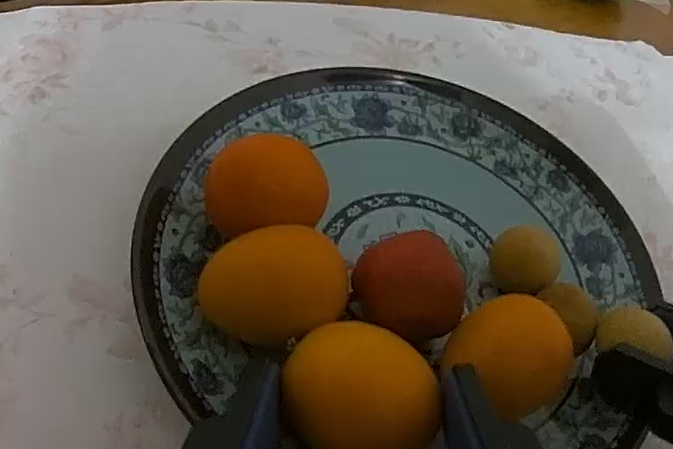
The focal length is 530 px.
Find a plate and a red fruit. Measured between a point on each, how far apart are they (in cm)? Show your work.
Plate: at (379, 100), depth: about 21.1 cm
Red fruit: at (407, 286), depth: about 13.6 cm
Difference across the image: about 6.9 cm
Depth difference = 21.1 - 13.6 = 7.5 cm
Distance = sqrt(difference across the image^2 + depth difference^2) = sqrt(6.9^2 + 7.5^2) = 10.2 cm
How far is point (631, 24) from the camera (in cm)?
39.6
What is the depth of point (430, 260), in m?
0.140
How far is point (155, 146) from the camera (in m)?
0.189
